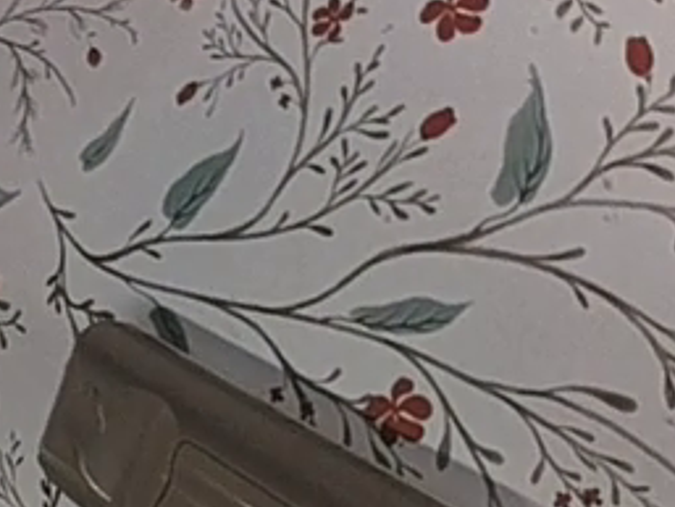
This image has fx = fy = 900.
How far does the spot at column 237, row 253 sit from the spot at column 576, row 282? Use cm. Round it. 9 cm
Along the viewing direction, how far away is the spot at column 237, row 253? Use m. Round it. 0.23 m
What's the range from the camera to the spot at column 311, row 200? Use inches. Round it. 9 in
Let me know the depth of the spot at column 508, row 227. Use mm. 191 mm
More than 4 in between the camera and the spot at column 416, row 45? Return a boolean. true
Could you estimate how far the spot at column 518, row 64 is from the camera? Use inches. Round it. 8 in
